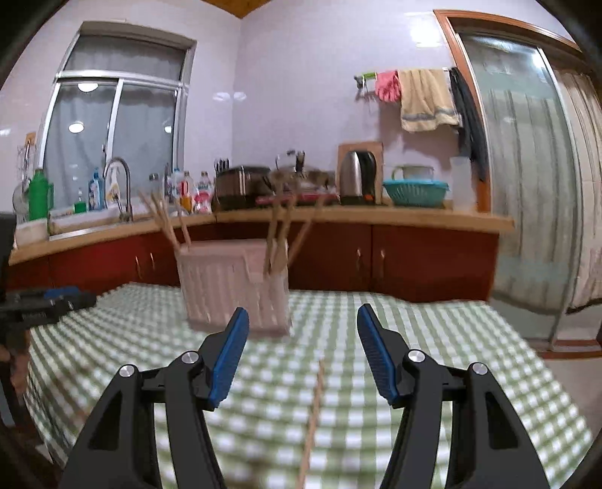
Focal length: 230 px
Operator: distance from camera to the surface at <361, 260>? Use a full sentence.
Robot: The camera sees the surface at <361, 260> at a depth of 26.7 inches.
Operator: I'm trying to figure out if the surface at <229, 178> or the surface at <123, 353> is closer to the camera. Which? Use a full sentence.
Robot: In the depth comparison of the surface at <229, 178> and the surface at <123, 353>, the closer one is the surface at <123, 353>.
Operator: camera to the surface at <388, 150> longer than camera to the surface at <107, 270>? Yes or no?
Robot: yes
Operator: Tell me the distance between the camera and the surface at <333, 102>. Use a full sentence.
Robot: The surface at <333, 102> sits 45.7 inches from the camera.
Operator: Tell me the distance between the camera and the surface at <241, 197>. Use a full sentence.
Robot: Along the camera's viewing axis, the surface at <241, 197> is 43.9 inches out.
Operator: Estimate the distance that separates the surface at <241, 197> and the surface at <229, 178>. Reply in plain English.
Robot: Straight-line distance, the surface at <241, 197> to the surface at <229, 178>: 4.8 inches.
